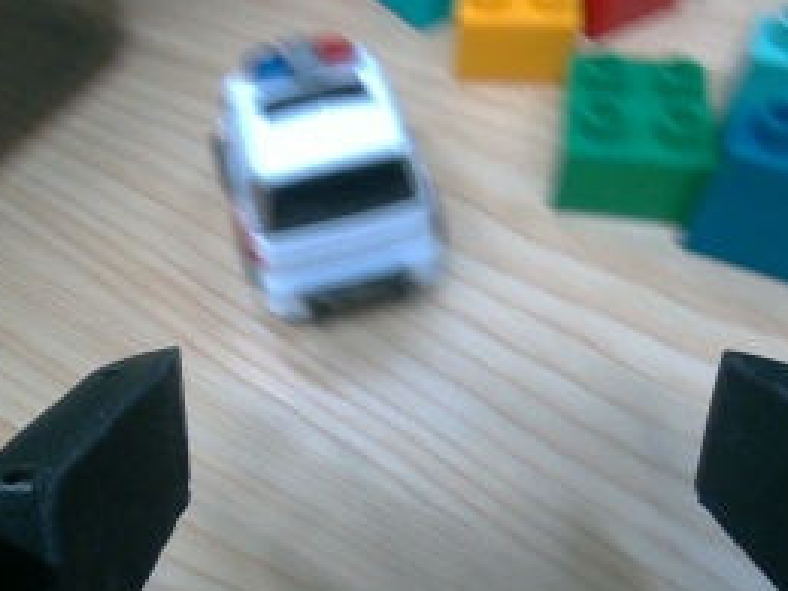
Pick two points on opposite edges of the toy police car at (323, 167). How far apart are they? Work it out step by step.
Actual span ≈ 5.1 cm
Edges: (288, 37), (355, 286)
Span in pixels = √((355 − 288)² + (286 − 37)²) = 258 px
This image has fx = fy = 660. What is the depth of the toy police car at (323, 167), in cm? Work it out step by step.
Distance from the camera = focal length × actual span ÷ span in pixels = 660 × 5.1 ÷ 258 = 13.0 cm
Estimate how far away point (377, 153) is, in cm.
12.0
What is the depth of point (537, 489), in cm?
12.2
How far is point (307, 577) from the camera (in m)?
0.116
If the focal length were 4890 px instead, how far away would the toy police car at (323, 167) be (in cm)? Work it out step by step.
Distance from the camera = focal length × actual span ÷ span in pixels = 4890 × 5.1 ÷ 258 = 96.7 cm
